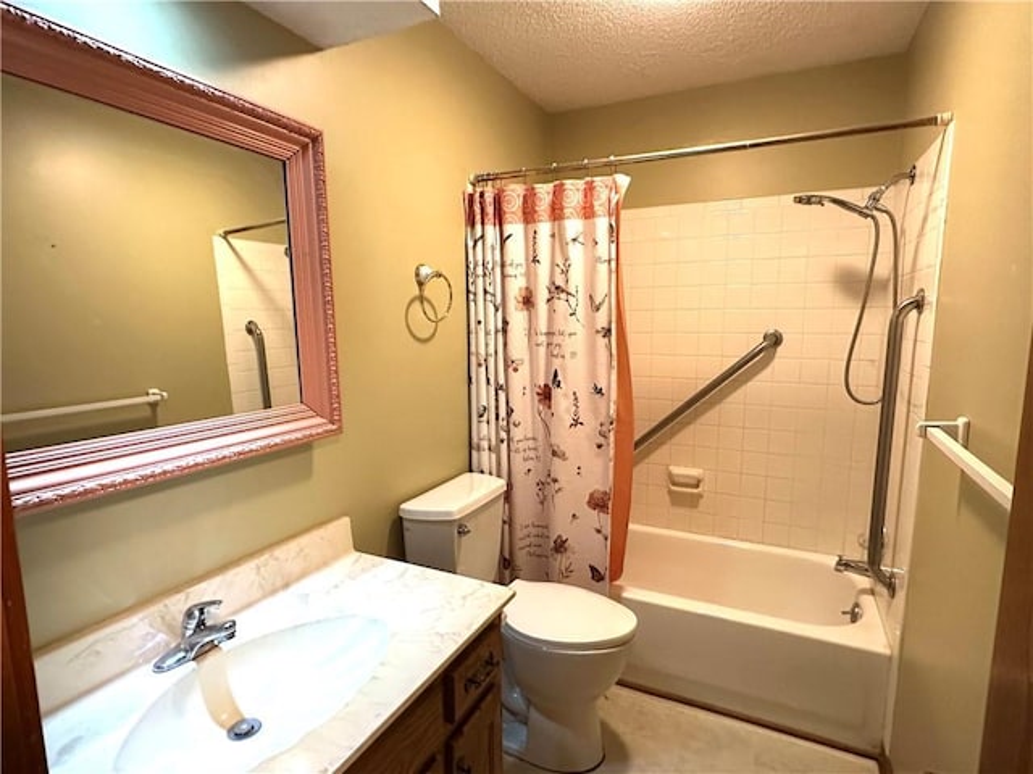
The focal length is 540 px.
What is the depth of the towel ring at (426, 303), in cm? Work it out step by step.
Endpoints: (425, 263), (437, 325)
Actual size ≈ 20.3 cm
Size in the image = √((437 - 425)² + (325 - 263)²) = 63 px
Distance from the camera = focal length × actual size / size in the image = 540 × 20.3 / 63 = 174.0 cm
